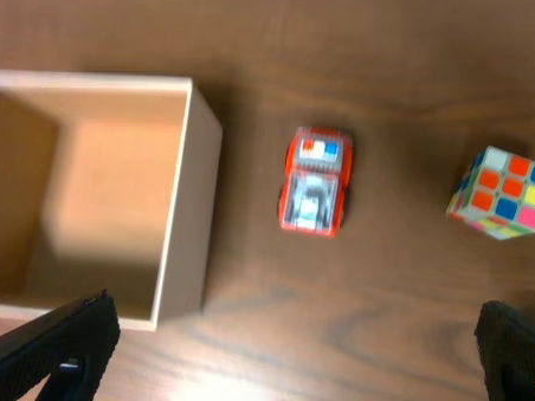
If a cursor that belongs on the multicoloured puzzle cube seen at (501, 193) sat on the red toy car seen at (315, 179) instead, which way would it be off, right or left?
Left
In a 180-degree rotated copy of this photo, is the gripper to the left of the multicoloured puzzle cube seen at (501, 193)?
No
